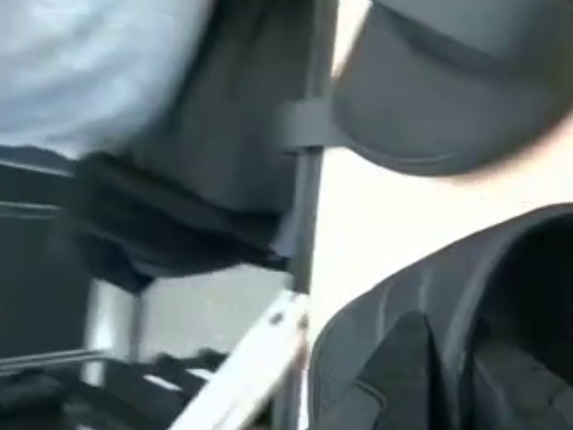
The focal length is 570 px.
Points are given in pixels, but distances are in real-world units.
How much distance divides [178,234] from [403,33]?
0.470 meters

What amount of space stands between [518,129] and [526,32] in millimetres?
34

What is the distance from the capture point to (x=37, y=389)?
43.5 centimetres

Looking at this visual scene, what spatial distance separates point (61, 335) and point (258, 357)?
1.264 m

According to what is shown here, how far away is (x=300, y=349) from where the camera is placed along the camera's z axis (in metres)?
0.307

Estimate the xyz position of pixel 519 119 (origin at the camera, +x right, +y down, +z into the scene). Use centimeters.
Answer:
(8.6, -3.5, 19.8)

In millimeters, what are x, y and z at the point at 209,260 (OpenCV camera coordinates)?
(-85, 53, 678)

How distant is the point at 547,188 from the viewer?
8.16 inches

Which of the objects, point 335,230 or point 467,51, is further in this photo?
point 335,230

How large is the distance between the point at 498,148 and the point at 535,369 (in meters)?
0.149

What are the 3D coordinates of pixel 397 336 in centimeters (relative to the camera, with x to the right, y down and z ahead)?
(1.8, 2.0, 9.0)

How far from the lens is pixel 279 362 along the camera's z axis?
0.301m

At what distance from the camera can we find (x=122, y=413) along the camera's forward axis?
0.421 m

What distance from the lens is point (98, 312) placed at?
57.94 inches

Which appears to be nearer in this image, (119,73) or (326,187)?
(326,187)

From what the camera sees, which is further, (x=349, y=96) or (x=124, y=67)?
(x=124, y=67)

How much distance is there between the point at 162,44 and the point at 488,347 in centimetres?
60.7

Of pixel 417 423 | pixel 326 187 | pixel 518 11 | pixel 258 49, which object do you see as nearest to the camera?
pixel 417 423

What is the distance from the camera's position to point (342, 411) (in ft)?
0.214

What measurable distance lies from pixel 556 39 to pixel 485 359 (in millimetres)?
150

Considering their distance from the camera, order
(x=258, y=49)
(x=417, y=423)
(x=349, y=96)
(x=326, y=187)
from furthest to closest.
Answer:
(x=258, y=49), (x=326, y=187), (x=349, y=96), (x=417, y=423)

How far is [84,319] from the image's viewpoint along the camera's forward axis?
1460 mm

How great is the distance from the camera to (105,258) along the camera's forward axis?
663 mm
